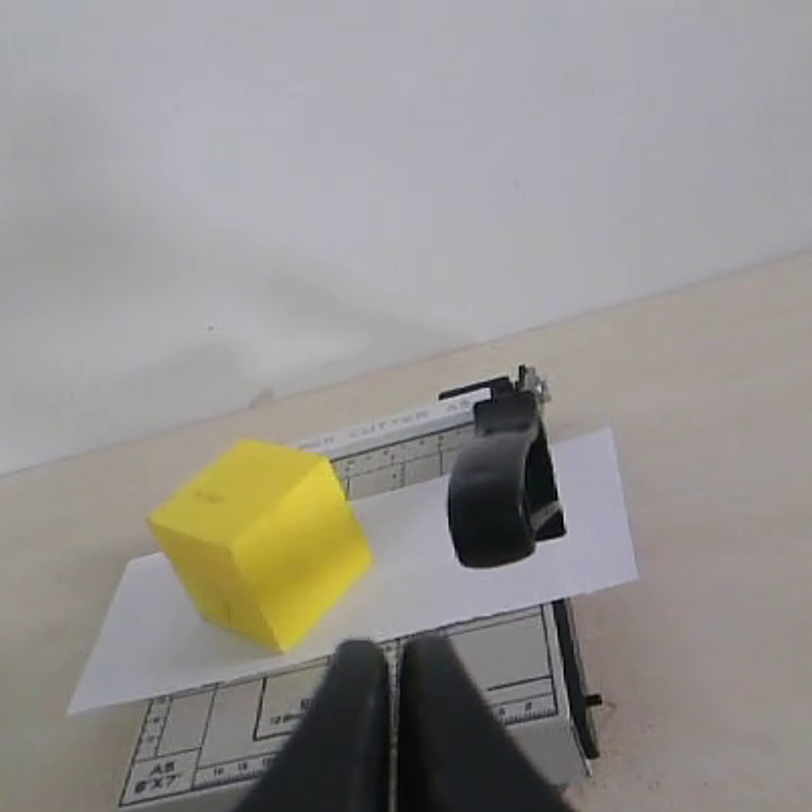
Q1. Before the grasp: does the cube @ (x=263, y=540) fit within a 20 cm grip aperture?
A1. yep

